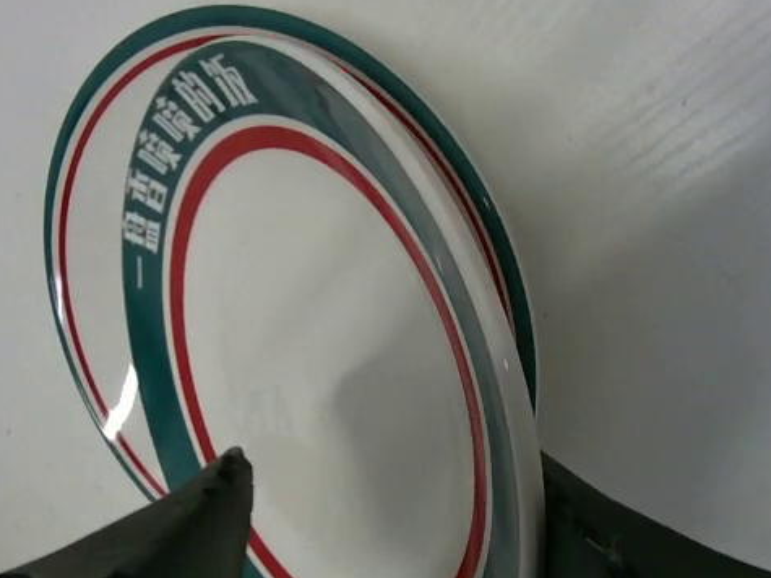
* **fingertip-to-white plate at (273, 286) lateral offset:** 32 mm to the left
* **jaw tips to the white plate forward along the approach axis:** 67 mm
